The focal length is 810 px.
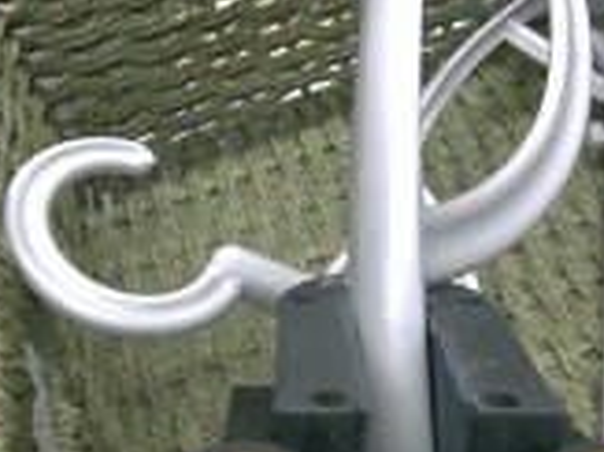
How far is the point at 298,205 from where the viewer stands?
1.035 ft

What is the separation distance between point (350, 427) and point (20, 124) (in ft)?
0.699

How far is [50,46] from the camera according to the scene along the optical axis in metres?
0.301

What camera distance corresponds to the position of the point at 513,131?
32.6cm

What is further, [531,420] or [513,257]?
[513,257]

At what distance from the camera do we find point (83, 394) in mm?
215

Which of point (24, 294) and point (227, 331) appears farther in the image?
point (227, 331)

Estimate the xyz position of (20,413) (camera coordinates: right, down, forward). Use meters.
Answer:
(-0.053, 0.035, 0.150)

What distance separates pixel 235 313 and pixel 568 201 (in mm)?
129

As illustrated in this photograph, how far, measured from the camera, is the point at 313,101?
351mm

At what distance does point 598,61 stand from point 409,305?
0.255 m

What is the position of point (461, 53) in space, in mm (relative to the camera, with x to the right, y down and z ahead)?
(63, -67, 322)

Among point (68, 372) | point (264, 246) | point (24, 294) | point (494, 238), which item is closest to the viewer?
point (494, 238)

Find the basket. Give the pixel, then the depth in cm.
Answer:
(90, 12), 29.9 cm

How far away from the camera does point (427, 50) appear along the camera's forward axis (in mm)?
354

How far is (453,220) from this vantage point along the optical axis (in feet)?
0.487

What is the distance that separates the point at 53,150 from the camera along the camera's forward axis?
0.694 feet

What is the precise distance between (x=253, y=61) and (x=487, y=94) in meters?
0.099
